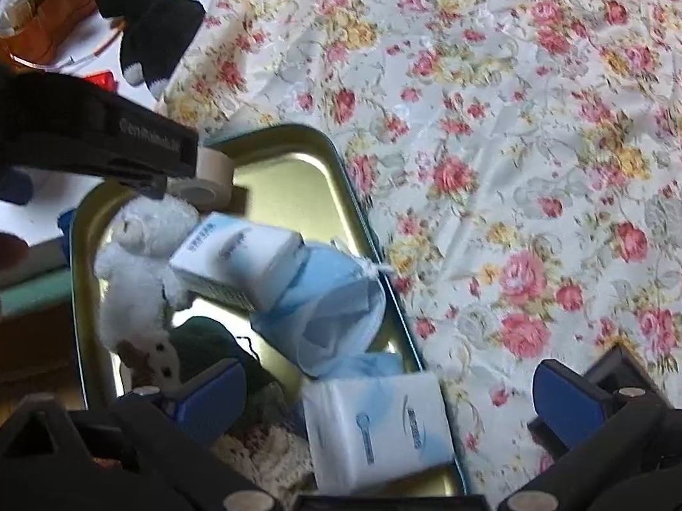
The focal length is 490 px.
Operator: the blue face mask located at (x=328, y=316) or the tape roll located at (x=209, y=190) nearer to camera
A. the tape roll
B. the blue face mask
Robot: B
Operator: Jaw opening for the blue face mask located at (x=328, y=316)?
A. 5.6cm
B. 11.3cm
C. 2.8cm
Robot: A
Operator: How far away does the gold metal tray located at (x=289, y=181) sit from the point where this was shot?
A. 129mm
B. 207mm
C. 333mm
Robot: C
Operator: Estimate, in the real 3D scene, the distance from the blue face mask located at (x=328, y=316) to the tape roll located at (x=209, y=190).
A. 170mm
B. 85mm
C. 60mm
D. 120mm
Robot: D
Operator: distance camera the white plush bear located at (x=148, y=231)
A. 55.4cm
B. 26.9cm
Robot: B
